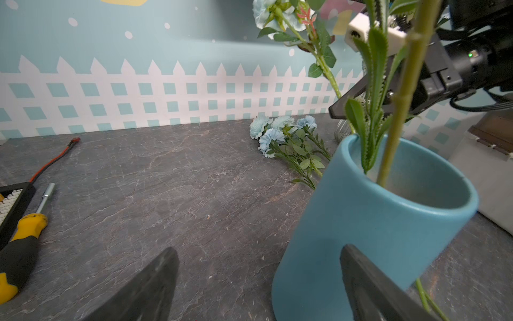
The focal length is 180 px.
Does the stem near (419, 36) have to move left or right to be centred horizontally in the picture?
Left
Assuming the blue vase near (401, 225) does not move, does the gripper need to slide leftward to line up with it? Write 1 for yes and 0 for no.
0
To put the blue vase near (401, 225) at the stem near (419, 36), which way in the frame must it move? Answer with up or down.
Up
